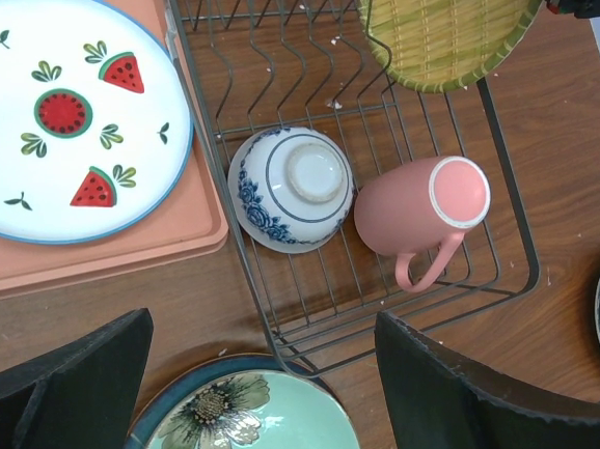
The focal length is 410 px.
### A card covers exactly one half of the image, right or left. Which half must it be if the part of the plate located at x=67, y=123 is showing?
Right

### If this photo were printed and then turned round through a full circle, which side would the pink mug be on, left or right?
Right

### Suppose the gripper grabbed at its current spot and missed the pink mug; from the camera's view, was the miss to the left or right of the pink mug?
Left

